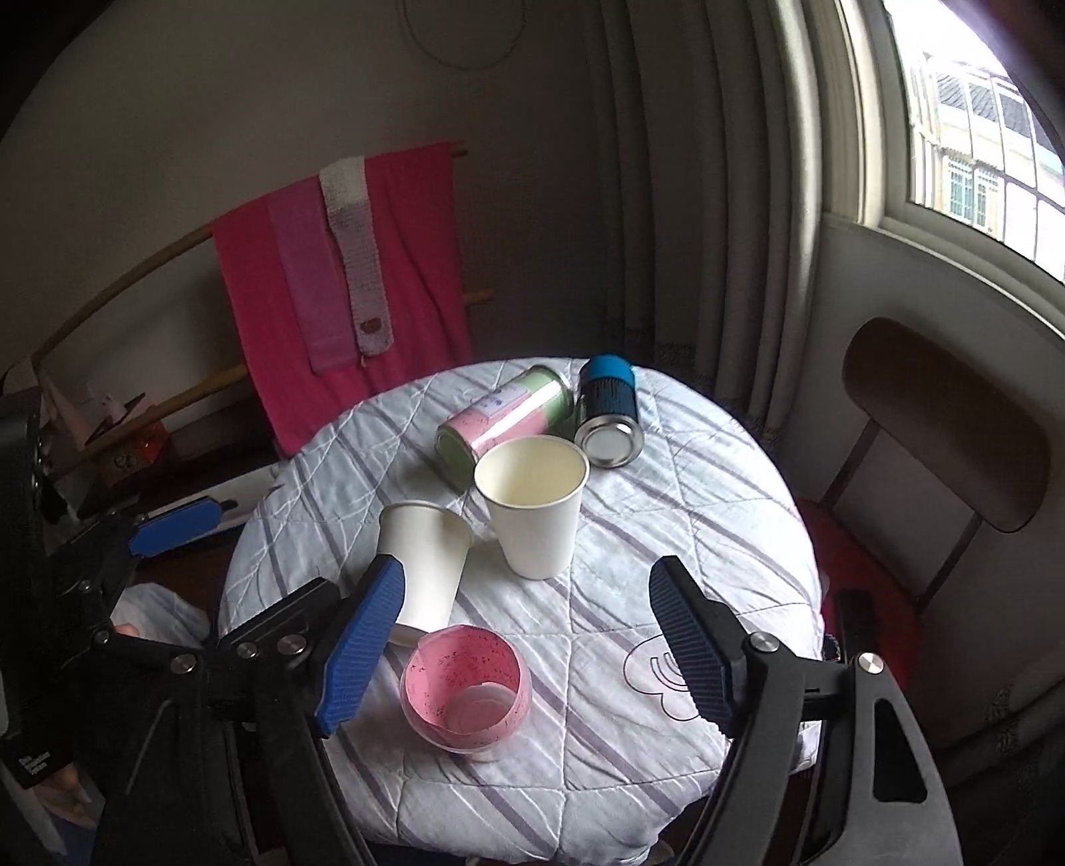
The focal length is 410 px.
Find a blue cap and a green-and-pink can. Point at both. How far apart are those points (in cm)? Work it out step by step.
Blue cap: at (604, 365), depth ≈ 41.0 cm
Green-and-pink can: at (534, 401), depth ≈ 38.8 cm
Difference across the image ≈ 8.4 cm
Depth difference = 41.0 - 38.8 = 2.2 cm
Straight-line distance = √(difference across the image² + depth difference²) = √(8.4² + 2.2²) = 8.7 cm
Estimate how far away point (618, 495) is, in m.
0.353
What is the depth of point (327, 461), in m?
0.438
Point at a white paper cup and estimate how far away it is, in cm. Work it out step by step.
Position in the image: (530, 482)
Opposite edges: (518, 439), (568, 565)
Size in the image = √((568 - 518)² + (565 - 439)²) = 136 px
Physical size ≈ 9.7 cm
Depth = focal length · physical size / size in the image = 410 · 9.7 / 136 = 29.2 cm
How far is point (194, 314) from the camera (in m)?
1.062
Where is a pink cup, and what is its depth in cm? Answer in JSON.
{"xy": [464, 687], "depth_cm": 22.6}
